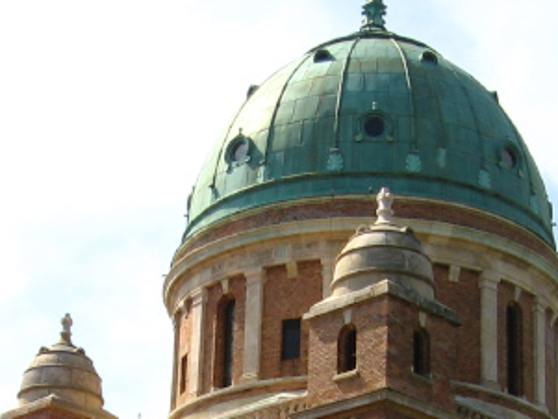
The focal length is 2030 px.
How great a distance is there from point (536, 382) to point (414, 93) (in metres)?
6.31

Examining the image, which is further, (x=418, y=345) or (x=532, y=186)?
(x=532, y=186)

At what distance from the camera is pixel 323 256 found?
38.6m

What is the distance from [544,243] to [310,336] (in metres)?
9.05

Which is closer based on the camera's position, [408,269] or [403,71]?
[408,269]

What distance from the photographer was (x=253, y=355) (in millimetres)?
38346

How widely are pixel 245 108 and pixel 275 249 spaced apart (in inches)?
174

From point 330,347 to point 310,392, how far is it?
0.79 m

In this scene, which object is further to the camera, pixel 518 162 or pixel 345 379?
pixel 518 162

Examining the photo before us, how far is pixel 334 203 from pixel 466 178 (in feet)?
9.39

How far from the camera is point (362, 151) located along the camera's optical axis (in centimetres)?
3996

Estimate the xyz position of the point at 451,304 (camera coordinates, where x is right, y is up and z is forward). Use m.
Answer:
(3.27, -1.81, 38.58)

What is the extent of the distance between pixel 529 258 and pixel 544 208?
2360 millimetres

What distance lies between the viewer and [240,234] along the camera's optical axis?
3959 cm

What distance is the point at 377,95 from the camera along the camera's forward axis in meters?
40.8

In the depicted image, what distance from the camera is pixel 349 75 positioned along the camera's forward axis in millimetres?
41359

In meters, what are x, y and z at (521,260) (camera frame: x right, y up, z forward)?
(4.77, -1.00, 39.94)

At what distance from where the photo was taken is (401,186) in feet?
130

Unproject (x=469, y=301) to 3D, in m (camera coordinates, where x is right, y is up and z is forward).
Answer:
(3.65, -1.76, 38.86)

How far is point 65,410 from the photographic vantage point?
126ft

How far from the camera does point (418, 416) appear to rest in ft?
104
